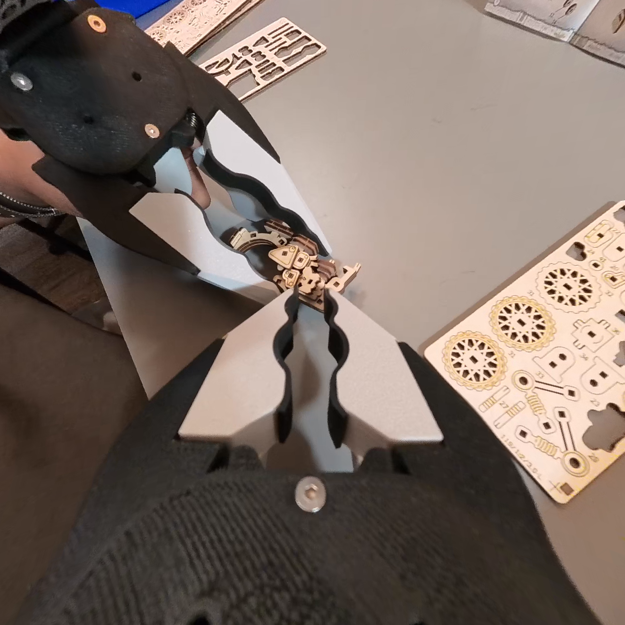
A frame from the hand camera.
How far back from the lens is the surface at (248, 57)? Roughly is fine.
Estimated at 28 cm.
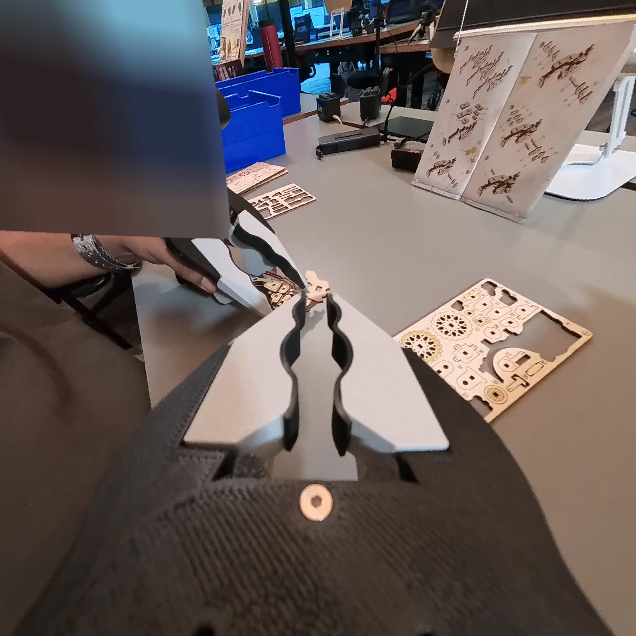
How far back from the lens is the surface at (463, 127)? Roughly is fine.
Estimated at 35 cm.
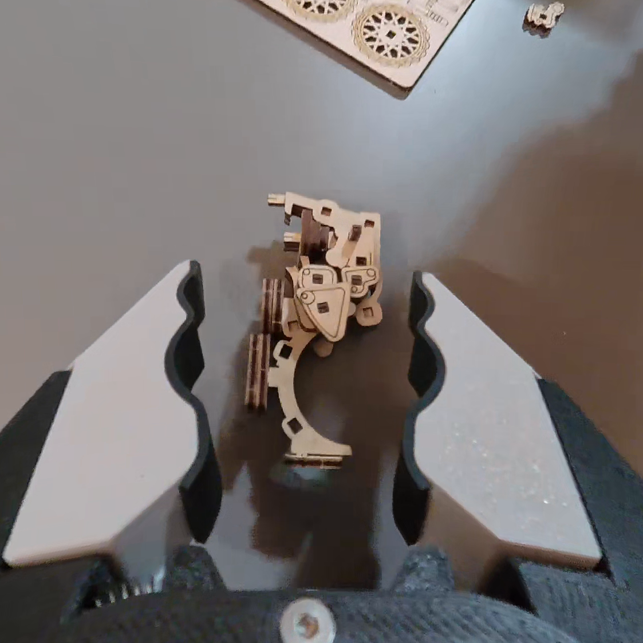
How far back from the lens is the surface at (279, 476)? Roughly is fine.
Estimated at 15 cm.
